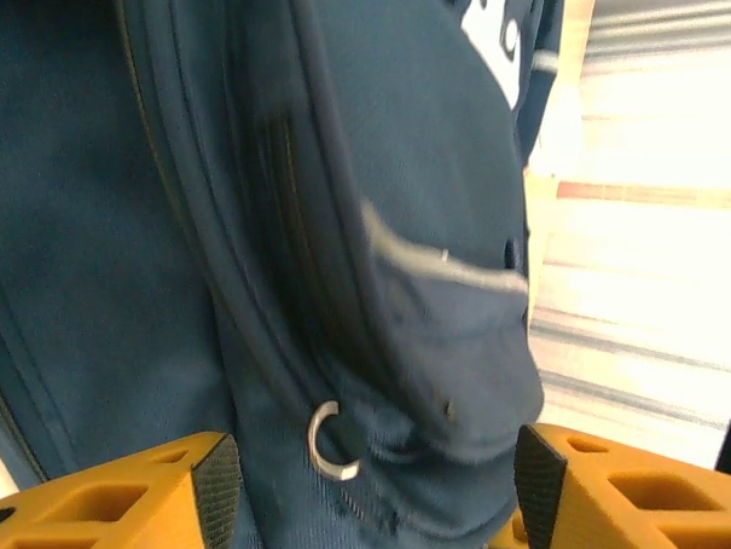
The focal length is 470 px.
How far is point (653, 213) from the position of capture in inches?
26.57

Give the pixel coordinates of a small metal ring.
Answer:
(325, 439)

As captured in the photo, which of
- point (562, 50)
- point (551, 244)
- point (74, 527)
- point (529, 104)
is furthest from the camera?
point (551, 244)

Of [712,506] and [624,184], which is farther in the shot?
[624,184]

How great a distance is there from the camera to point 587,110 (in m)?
0.741

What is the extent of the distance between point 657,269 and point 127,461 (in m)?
0.744

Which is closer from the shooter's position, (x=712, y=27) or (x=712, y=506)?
(x=712, y=506)

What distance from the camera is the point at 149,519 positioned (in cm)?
6.2

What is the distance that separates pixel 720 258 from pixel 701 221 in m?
0.055

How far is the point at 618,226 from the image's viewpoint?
0.698 metres

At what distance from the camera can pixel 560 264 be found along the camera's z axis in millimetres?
734

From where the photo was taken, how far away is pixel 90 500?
2.79 inches

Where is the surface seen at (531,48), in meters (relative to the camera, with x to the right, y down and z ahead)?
(0.115, -0.156, 0.324)

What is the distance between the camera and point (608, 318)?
688mm

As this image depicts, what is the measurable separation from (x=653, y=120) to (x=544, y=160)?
1.000 ft

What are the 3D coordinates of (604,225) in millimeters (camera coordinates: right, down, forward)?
(362, -74, 707)

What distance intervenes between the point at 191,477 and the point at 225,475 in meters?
0.016

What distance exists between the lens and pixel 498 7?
0.820 feet
